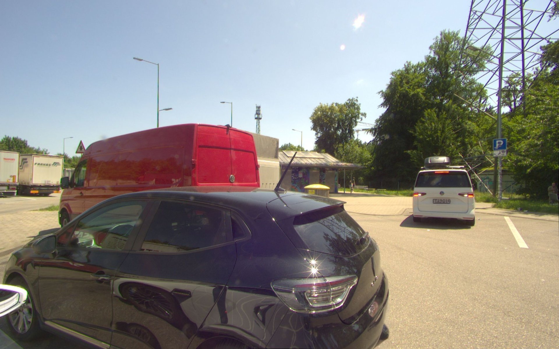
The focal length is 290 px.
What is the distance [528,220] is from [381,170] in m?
47.4

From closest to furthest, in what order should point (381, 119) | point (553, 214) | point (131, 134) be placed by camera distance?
1. point (131, 134)
2. point (553, 214)
3. point (381, 119)

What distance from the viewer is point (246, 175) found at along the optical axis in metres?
5.87

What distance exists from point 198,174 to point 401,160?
2086 inches

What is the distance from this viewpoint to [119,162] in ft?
21.0

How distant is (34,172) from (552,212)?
38.5 metres

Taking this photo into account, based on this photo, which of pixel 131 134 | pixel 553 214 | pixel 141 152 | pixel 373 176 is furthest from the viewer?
pixel 373 176

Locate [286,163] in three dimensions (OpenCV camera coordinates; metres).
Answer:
(0.60, -1.49, 27.41)

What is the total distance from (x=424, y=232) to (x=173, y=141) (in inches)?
292

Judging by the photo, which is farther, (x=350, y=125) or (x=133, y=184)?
(x=350, y=125)

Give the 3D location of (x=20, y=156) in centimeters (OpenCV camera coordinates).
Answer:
(-2328, -202, 2569)

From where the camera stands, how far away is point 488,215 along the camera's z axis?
1278 cm

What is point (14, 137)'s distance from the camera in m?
67.6

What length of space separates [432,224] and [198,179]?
8418mm

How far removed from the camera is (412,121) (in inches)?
2044

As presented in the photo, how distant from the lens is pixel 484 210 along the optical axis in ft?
48.5

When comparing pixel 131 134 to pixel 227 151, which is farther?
pixel 131 134

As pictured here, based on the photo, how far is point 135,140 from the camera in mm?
6030

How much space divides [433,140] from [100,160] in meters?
32.7

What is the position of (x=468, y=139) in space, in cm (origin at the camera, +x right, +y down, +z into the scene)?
(3376, -697, 5131)

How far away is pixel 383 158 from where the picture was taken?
174 feet

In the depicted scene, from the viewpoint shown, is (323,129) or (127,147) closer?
(127,147)

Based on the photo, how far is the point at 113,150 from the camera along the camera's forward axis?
662 centimetres
